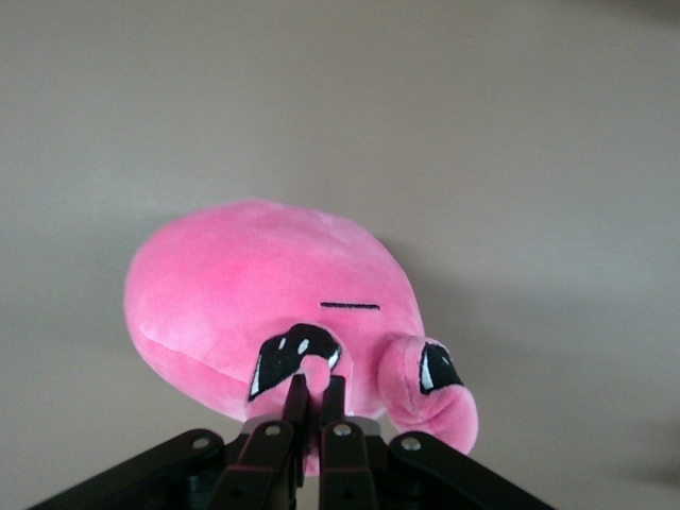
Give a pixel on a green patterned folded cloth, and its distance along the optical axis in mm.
green patterned folded cloth not visible

